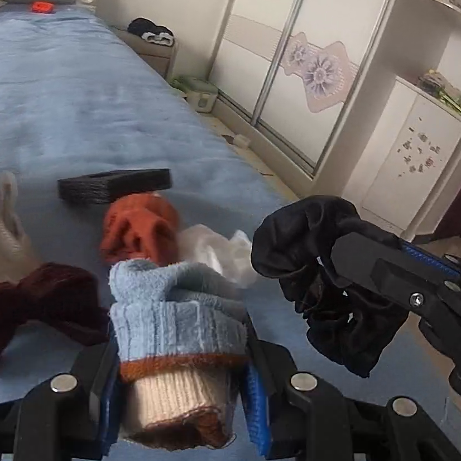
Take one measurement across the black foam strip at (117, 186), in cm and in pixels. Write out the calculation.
Physical span ≈ 8.9 cm
Opposite edges: (58, 196), (171, 177)
Span in pixels = √((171 − 58)² + (196 − 177)²) = 115 px
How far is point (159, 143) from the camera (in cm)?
40.3
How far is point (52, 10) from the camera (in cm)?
121.8
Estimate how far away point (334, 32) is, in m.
1.267
